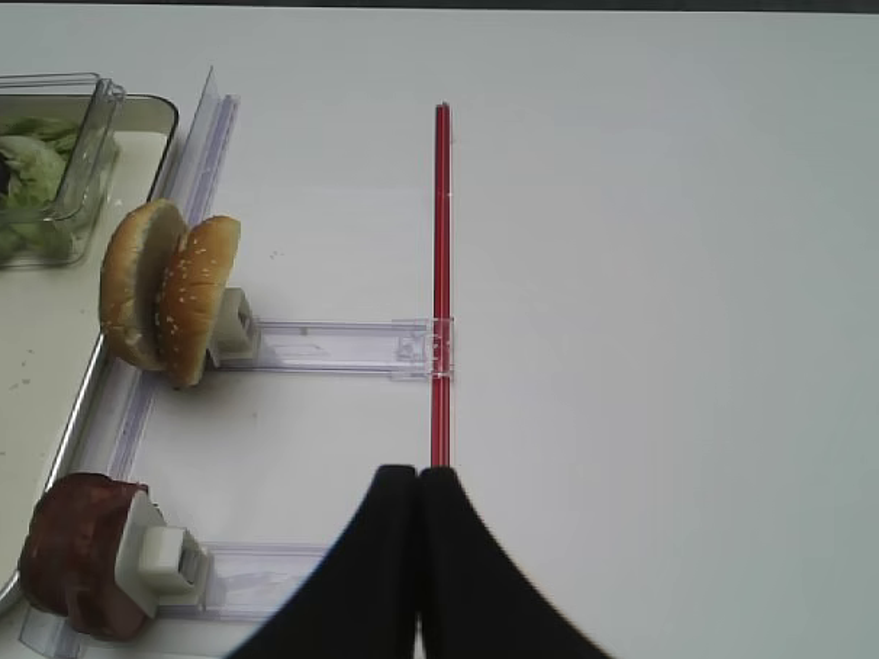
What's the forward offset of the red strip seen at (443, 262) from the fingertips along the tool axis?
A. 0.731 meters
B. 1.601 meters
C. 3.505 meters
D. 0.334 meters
D
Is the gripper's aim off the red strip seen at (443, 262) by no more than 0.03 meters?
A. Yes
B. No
B
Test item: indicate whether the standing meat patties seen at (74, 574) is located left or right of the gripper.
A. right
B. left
B
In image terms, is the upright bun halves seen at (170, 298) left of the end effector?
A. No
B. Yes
B
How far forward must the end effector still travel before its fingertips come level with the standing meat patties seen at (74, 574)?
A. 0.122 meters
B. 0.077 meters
A
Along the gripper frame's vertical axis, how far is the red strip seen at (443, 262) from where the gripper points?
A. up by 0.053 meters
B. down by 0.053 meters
B
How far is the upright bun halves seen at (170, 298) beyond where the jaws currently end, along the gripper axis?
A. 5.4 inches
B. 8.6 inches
B
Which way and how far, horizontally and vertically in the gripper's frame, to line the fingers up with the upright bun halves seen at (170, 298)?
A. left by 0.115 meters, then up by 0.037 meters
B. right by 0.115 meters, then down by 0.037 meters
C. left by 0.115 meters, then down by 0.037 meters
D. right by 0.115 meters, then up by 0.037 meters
C
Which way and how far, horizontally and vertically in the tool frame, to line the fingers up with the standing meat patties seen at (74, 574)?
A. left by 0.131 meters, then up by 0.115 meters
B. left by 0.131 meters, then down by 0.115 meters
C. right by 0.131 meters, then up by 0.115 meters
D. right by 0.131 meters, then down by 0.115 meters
B
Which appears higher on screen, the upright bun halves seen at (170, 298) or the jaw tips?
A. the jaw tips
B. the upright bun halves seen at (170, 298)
B
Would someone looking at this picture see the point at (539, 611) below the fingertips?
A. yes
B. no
A
